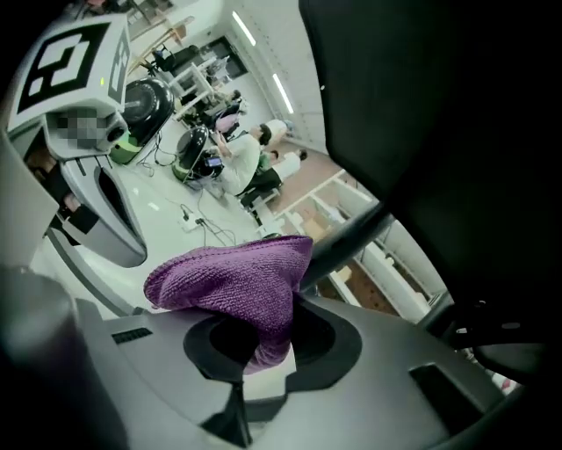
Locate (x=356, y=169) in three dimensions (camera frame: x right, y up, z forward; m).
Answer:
(0.119, 0.084, 0.173)

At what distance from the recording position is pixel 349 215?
6.621 feet

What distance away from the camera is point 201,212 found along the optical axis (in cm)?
96.1

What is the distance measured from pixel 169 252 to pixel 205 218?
1.680 ft

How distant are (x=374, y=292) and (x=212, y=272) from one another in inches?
77.07

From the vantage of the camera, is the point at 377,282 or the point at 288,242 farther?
the point at 377,282

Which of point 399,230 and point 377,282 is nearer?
point 399,230

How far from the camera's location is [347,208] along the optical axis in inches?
79.79

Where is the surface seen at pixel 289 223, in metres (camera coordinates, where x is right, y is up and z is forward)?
(0.228, 0.029, 2.581)

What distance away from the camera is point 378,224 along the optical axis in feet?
0.534

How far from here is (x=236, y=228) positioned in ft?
4.899

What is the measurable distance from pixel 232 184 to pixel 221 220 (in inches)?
16.78

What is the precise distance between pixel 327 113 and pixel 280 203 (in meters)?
2.871

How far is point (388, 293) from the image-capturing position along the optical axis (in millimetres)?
1175

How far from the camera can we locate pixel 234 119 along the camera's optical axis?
210.2 cm

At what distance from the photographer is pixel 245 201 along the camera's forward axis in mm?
2401

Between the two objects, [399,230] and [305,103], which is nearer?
[399,230]
